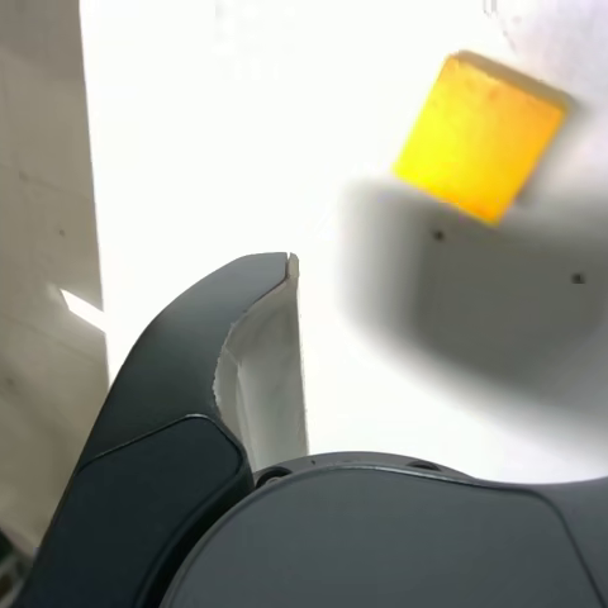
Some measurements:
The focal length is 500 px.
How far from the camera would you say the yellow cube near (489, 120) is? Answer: About 15.2 centimetres.
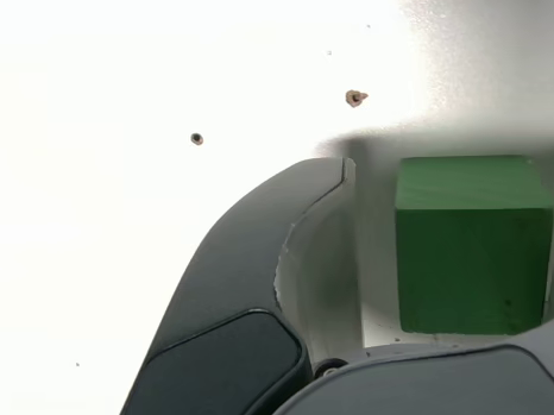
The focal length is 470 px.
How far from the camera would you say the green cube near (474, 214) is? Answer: About 11.7 centimetres.
